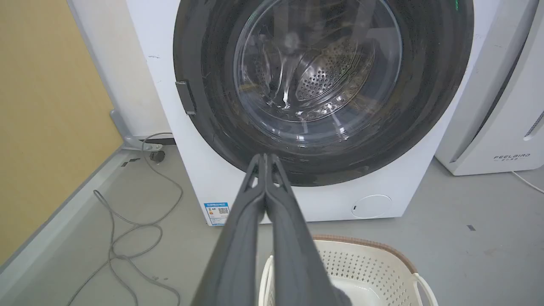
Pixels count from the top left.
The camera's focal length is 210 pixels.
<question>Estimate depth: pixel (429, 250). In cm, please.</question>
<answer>Approximately 57.0cm.</answer>
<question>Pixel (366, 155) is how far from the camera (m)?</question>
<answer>I'd say 0.439m.</answer>
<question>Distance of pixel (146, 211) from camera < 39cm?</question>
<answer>No</answer>
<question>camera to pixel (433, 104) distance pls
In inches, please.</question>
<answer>14.3in from the camera.</answer>
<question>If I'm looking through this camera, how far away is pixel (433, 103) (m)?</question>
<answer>0.364m.</answer>
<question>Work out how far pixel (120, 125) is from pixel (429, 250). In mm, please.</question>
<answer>I get 1317mm.</answer>
